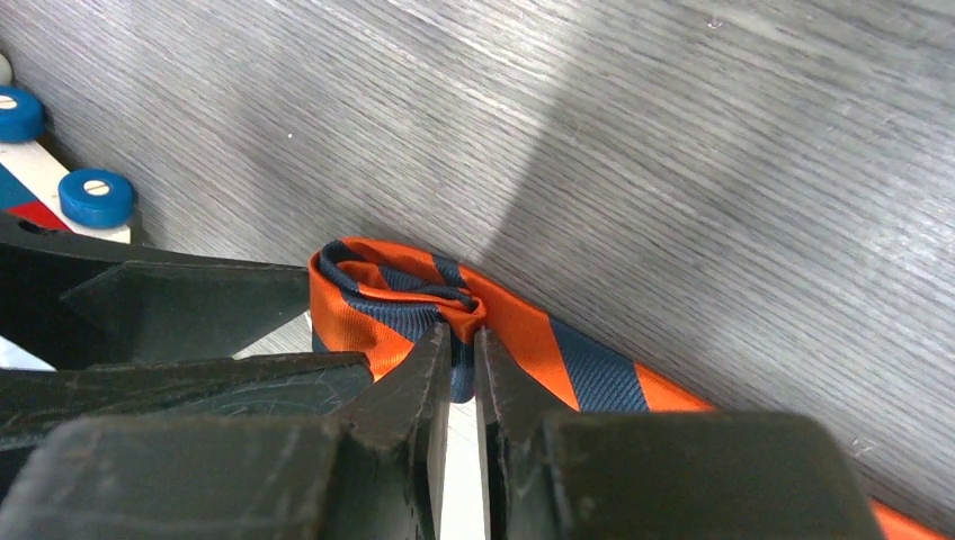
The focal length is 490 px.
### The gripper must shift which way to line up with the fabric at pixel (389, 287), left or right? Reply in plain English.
To center on the fabric at pixel (389, 287), the arm must translate left.

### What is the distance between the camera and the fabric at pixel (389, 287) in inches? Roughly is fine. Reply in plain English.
Seen from the camera, the fabric at pixel (389, 287) lies at a depth of 6 inches.

